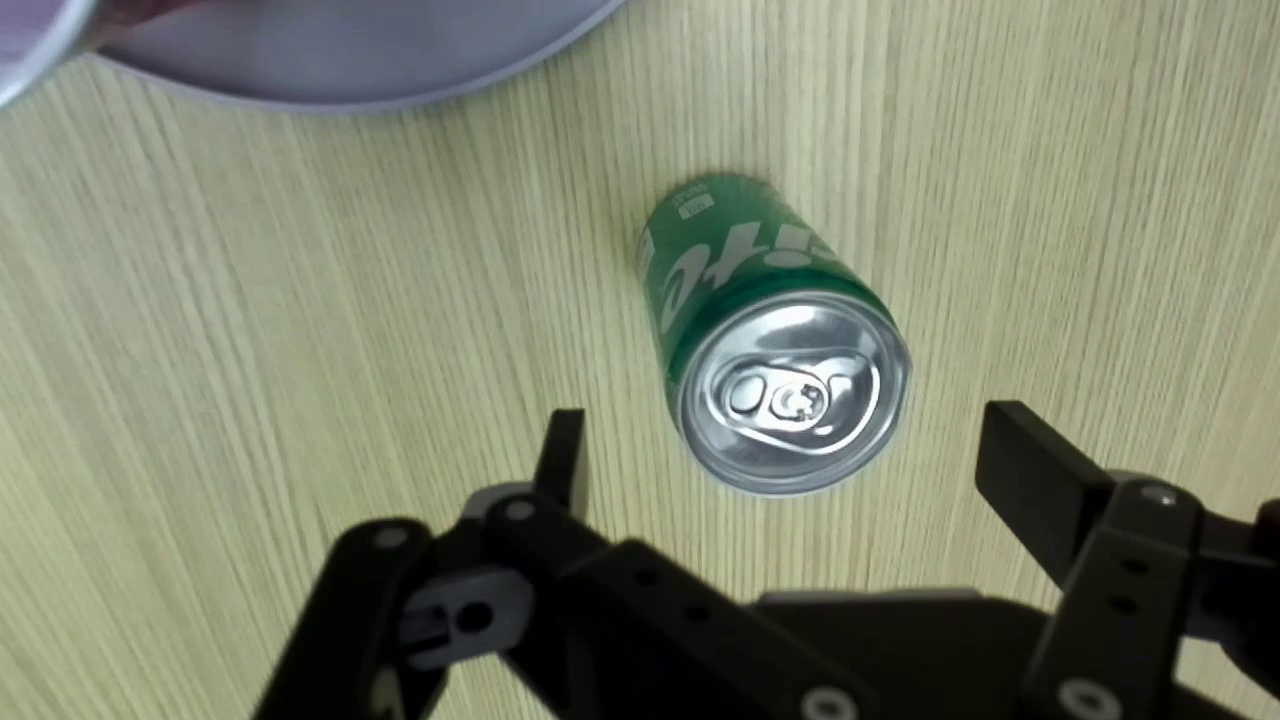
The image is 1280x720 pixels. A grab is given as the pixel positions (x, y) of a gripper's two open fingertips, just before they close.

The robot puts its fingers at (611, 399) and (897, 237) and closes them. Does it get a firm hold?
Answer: Yes

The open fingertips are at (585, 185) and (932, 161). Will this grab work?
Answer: No

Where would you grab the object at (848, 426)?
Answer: [[635, 411], [893, 264]]

